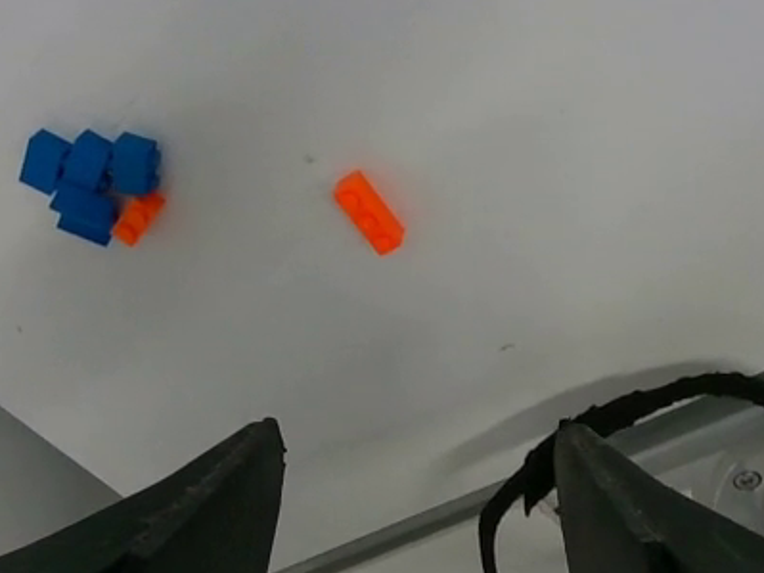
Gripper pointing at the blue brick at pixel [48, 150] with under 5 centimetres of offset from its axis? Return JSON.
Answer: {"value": false}
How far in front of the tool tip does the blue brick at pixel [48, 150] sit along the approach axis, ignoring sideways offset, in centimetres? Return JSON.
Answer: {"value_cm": 10.0}
